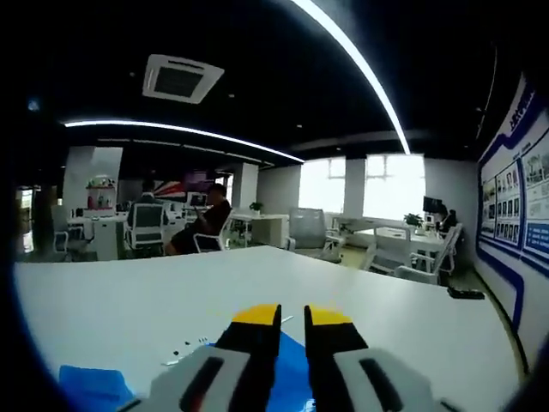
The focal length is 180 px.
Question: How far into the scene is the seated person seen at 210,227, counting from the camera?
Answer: Depth: 77.5 in.

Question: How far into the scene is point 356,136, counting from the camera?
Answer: Depth: 137.1 in.

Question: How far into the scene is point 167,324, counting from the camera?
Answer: Depth: 10.5 in.

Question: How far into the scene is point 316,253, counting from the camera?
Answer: Depth: 81.8 in.

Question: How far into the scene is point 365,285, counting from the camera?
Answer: Depth: 21.9 in.

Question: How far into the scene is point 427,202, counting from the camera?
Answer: Depth: 124.4 in.

